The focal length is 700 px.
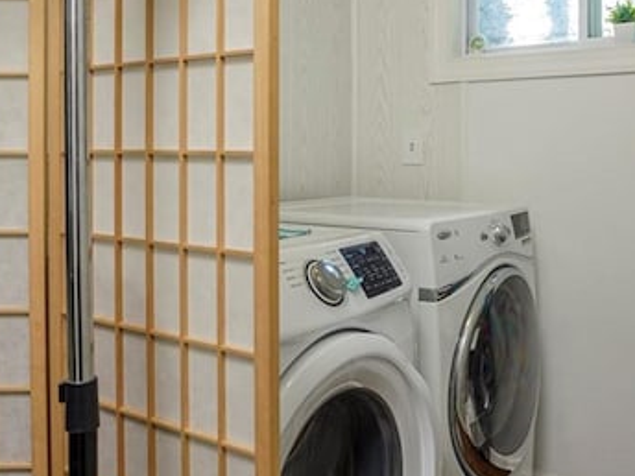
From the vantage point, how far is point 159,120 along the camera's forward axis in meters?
1.12

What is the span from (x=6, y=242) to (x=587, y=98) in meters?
1.79

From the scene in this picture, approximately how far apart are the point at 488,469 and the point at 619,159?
1.06 meters

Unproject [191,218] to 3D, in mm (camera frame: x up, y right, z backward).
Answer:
(30, -192, -1089)

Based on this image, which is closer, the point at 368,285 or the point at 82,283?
the point at 82,283

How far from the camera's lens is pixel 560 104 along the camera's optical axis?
89.6 inches

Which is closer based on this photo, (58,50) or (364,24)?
(58,50)

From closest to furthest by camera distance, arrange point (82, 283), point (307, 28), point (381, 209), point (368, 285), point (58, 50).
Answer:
point (82, 283) < point (58, 50) < point (368, 285) < point (381, 209) < point (307, 28)

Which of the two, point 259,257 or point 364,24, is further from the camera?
point 364,24

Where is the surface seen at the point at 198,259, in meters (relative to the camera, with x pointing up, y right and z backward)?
(-0.03, -0.18, -1.08)

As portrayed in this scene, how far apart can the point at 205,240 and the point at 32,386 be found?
1.32 ft

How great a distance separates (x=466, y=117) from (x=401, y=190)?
1.24 feet

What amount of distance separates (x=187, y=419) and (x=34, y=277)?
0.35 m

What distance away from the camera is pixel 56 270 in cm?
117

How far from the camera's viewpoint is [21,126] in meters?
1.19

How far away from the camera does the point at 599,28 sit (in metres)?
2.32

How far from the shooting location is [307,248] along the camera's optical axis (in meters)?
1.40

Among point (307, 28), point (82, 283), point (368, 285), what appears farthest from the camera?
point (307, 28)

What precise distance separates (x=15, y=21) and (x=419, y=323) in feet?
3.43

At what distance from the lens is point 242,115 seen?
1.02m

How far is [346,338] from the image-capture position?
130 centimetres

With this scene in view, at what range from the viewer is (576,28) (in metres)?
2.35

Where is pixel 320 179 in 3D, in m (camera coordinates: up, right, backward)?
(0.22, 0.01, -2.67)
